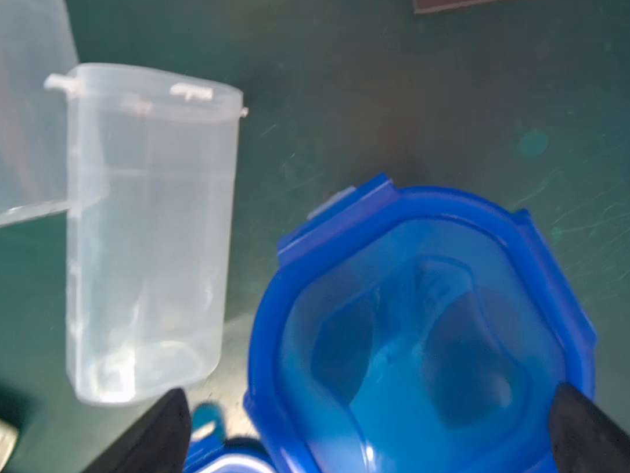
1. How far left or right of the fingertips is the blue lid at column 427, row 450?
1.6 cm to the right
